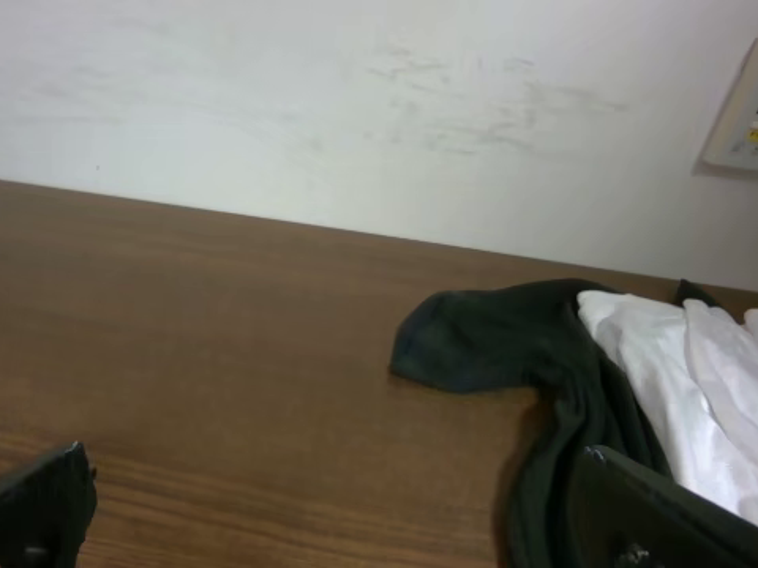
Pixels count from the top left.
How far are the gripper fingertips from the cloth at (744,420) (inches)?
13.7in
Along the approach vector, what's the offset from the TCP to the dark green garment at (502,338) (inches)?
11.8in
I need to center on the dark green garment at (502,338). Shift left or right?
Right
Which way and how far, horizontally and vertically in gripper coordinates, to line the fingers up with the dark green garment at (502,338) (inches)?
5.5in right and 5.9in down
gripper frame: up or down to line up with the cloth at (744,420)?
Down
